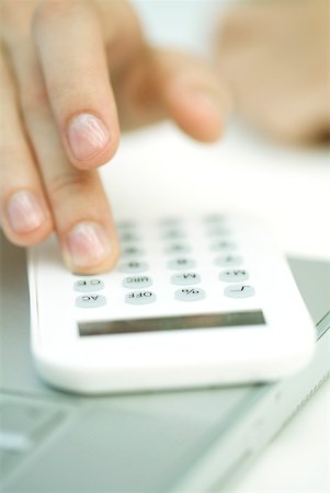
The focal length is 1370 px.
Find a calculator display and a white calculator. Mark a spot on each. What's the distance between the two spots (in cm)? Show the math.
Calculator display: at (172, 323), depth ≈ 33.7 cm
White calculator: at (171, 310), depth ≈ 34.5 cm
Difference across the image ≈ 0.3 cm
Depth difference = 34.5 - 33.7 = 0.8 cm
Total distance = sqrt(difference across the image^2 + depth difference^2) = sqrt(0.3^2 + 0.8^2) = 0.9 cm
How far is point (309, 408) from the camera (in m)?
0.349
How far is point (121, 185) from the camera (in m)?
0.515
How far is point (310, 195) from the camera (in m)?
0.512
